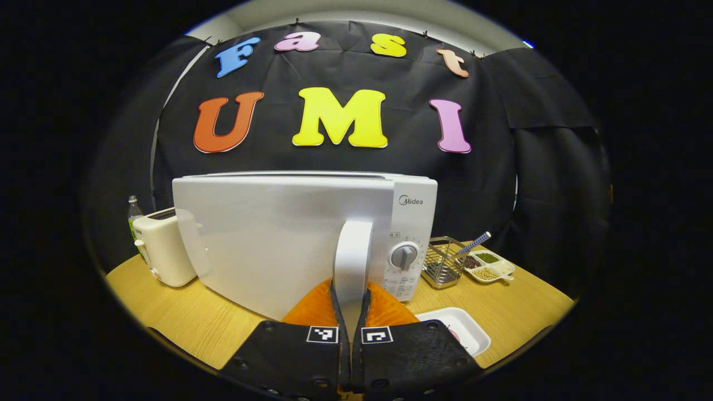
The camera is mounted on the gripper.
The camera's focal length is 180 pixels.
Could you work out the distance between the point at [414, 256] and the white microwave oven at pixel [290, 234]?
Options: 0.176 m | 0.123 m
0.176 m
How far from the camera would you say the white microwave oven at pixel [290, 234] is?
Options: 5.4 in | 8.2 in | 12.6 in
5.4 in
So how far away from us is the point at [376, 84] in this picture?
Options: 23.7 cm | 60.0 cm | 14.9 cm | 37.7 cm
60.0 cm
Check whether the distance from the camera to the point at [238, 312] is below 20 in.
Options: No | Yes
Yes
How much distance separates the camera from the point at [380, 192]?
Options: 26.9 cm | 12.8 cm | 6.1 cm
12.8 cm
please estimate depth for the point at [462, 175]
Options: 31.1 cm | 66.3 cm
66.3 cm
